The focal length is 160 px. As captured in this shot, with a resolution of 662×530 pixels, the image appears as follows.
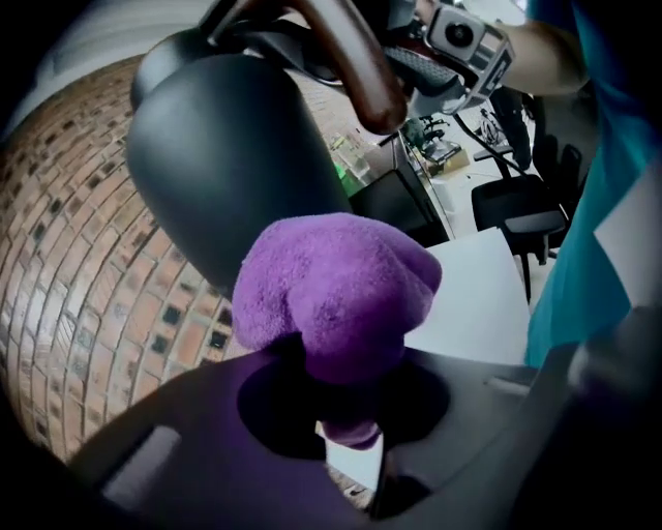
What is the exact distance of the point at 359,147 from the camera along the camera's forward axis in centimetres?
117.1

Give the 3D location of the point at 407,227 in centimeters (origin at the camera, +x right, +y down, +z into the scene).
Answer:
(27.3, -13.2, 54.0)

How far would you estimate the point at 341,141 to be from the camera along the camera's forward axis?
45.9 cm

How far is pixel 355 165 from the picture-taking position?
0.52 metres

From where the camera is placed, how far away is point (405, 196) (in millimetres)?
442

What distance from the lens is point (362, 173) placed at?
0.54 metres

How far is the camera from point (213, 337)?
0.988 ft

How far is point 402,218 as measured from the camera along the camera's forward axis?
515 mm

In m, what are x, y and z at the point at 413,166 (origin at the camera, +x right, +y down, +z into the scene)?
(0.234, -0.283, 0.385)

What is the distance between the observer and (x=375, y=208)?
20.44 inches

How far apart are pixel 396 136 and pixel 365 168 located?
230 millimetres

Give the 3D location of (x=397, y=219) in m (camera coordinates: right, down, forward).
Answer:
(0.232, -0.155, 0.529)

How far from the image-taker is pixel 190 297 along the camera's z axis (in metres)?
0.29
